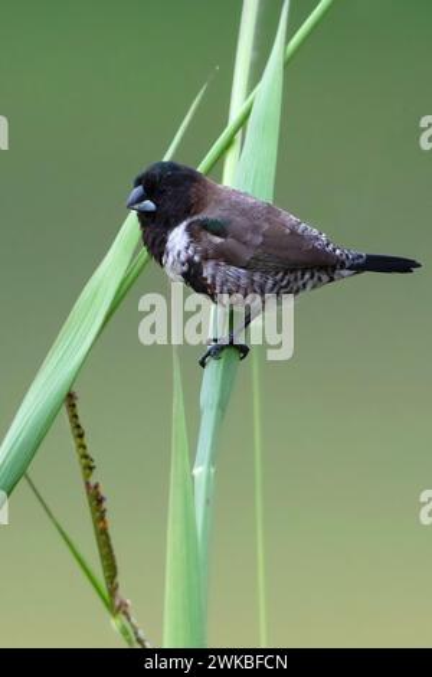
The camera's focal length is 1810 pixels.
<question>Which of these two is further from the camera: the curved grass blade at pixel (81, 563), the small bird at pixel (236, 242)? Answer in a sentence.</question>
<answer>Comparing the small bird at pixel (236, 242) and the curved grass blade at pixel (81, 563), the more distant object is the small bird.</answer>
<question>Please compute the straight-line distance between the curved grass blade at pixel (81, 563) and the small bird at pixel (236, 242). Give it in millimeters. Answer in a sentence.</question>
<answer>A straight line from the curved grass blade at pixel (81, 563) to the small bird at pixel (236, 242) would be 199 mm long.</answer>
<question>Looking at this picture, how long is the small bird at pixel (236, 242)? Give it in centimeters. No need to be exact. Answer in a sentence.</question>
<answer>At full length, the small bird at pixel (236, 242) measures close to 11 cm.</answer>
